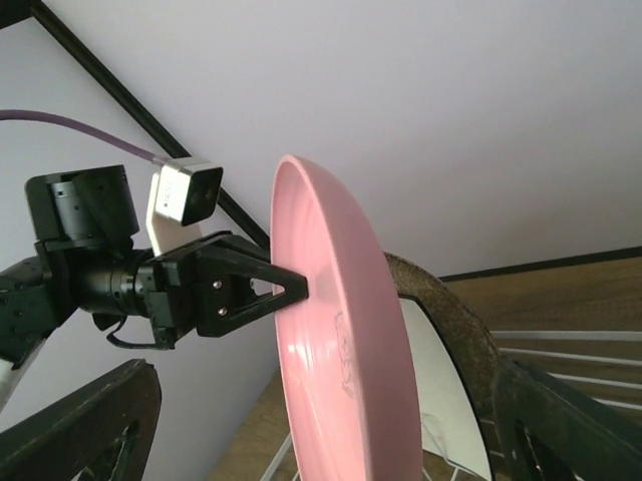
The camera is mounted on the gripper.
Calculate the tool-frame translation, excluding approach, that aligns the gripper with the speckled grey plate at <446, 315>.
Right by 12.2 cm, down by 16.1 cm.

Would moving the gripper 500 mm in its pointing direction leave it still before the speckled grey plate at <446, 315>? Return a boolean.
False

